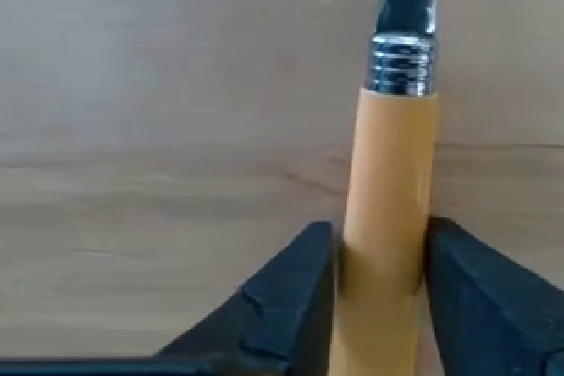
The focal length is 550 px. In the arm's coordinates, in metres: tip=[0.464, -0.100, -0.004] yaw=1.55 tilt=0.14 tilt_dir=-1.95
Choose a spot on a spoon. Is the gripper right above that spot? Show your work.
Spoon: pixel (393, 148)
Going straight down, the gripper lands at: (386, 242)
Gap right in the picture ≈ 0.001 m
Gap up in the picture ≈ 0.023 m
Picture right, in the arm's axes = (cos(yaw), sin(yaw)) = (cos(1.55), sin(1.55)) = (0.021, 1.000)
Picture up, in the arm's axes = (-sin(yaw), cos(yaw)) = (-1.000, 0.021)
Move = gap right × picture right + gap up × picture up = 0.001 × (0.021, 1.000) + 0.023 × (-1.000, 0.021) = (-0.023, 0.001) m
New position = tip + move = (0.464, -0.100) + (-0.023, 0.001) = (0.441, -0.099) m
Distance to move = √((-0.023)² + 0.001²) = 0.023 m
Lined up (within 0.02 m)? 0.023 ≥ 0.02, so no
